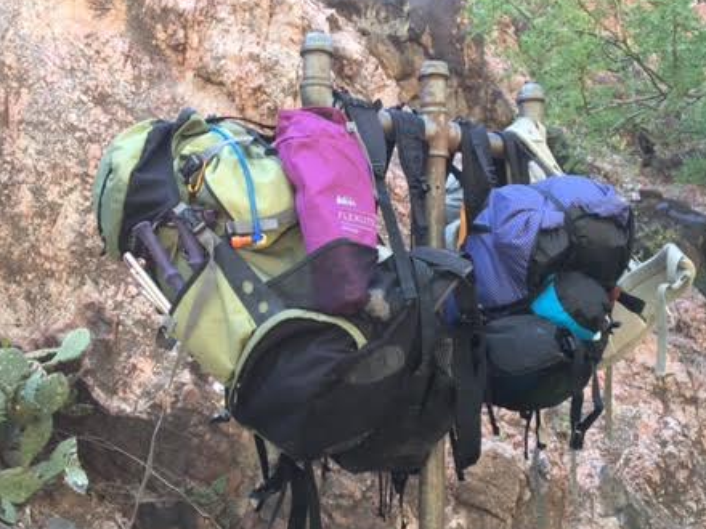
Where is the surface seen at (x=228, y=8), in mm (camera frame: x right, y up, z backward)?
(-732, 1505, -6293)

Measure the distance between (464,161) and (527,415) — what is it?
2.36ft

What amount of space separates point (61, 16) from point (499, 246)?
430cm

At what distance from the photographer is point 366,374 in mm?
2262

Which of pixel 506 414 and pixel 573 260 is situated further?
pixel 506 414

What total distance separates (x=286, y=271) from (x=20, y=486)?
285 centimetres

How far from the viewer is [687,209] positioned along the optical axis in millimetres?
7774

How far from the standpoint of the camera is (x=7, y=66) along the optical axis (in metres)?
5.82

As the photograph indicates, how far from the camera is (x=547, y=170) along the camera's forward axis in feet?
9.79

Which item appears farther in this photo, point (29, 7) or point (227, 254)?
point (29, 7)

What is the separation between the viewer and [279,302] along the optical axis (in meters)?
2.29

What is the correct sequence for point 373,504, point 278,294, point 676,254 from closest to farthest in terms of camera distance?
1. point 278,294
2. point 676,254
3. point 373,504

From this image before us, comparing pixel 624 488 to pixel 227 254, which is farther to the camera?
pixel 624 488

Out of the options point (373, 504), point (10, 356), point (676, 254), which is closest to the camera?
point (676, 254)

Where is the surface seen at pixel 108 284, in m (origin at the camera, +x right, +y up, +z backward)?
(-1.26, -0.10, -5.47)

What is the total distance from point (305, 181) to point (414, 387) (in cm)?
52

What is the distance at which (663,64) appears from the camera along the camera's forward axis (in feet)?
19.3

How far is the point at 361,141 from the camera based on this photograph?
102 inches

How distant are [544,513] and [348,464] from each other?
3274mm

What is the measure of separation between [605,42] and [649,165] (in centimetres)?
233

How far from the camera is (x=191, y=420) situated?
5251mm

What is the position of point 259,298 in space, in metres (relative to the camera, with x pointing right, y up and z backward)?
(-0.20, -0.07, -2.29)

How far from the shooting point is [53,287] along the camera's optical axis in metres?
5.49
